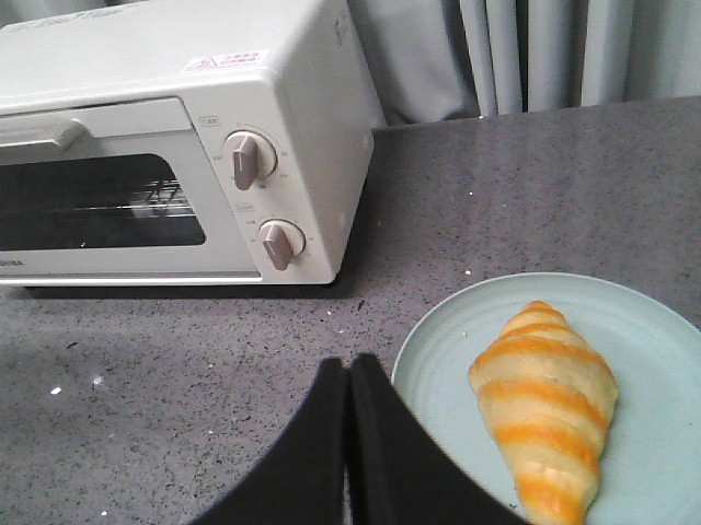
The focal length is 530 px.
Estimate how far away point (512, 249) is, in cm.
45.8
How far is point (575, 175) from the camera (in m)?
0.518
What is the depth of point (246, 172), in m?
0.353
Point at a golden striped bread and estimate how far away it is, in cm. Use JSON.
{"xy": [546, 411], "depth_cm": 29.9}
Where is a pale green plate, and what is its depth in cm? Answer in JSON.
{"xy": [449, 371], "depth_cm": 37.6}
